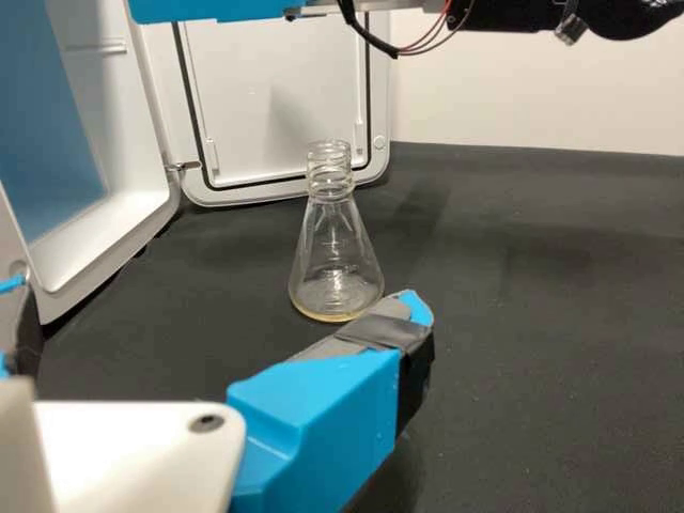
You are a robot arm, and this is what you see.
Camera-to-spot at <55, 343> range? Roughly is fine. Answer: 37 cm
What's the depth of the spot at <31, 142> in this frame? Roughly is fine. Answer: 46 cm
What's the distance from my viewpoint to the spot at <148, 353>? Roughly is fine. Answer: 35 cm
What is the direct line distance between the spot at <55, 343> and the spot at <531, 110>? Roughly is fine. Answer: 66 cm
